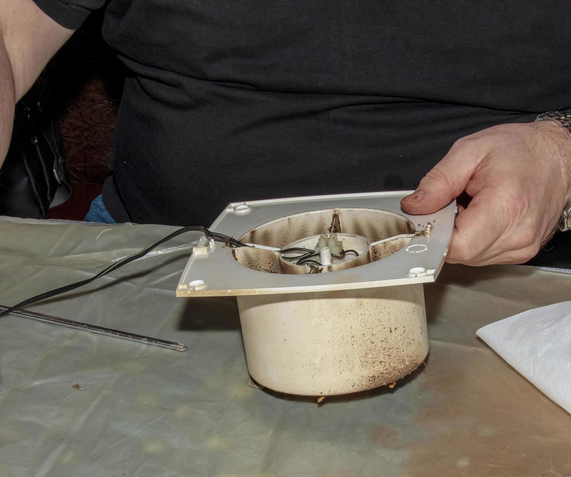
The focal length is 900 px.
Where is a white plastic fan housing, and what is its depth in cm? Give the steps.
Position in the image: (322, 298)
Endpoints: (179, 284), (432, 280)
Size in the image = sqrt((432 - 179)^2 + (284 - 280)^2) = 253 px
Physical size: about 15.0 cm
Distance from the camera = focal length * physical size / size in the image = 900 * 15.0 / 253 = 53.4 cm
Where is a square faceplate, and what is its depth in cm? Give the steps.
Position in the image: (316, 221)
Endpoints: (190, 257), (450, 232)
Size in the image = sqrt((450 - 190)^2 + (257 - 232)^2) = 261 px
Physical size: about 16.5 cm
Distance from the camera = focal length * physical size / size in the image = 900 * 16.5 / 261 = 56.9 cm
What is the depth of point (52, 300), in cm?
70.1
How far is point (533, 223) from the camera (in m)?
0.610
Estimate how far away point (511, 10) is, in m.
0.655
